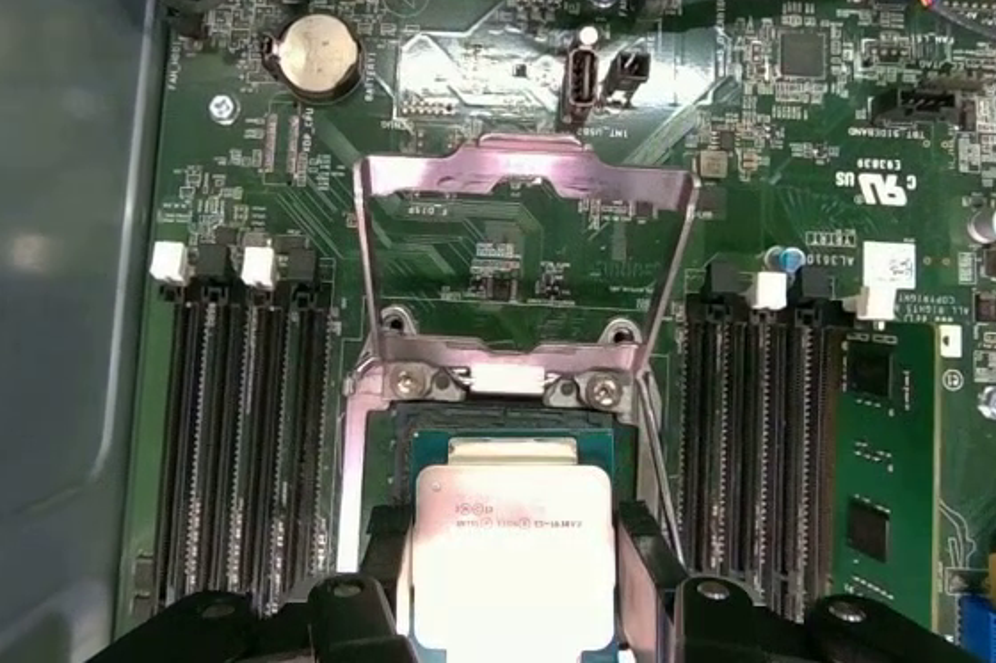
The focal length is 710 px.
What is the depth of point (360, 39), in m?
0.180
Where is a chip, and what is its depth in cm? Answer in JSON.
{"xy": [803, 48], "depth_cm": 18.0}
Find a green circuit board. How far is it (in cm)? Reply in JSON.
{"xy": [758, 98], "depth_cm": 17.9}
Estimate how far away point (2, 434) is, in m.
0.129
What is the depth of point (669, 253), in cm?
17.5
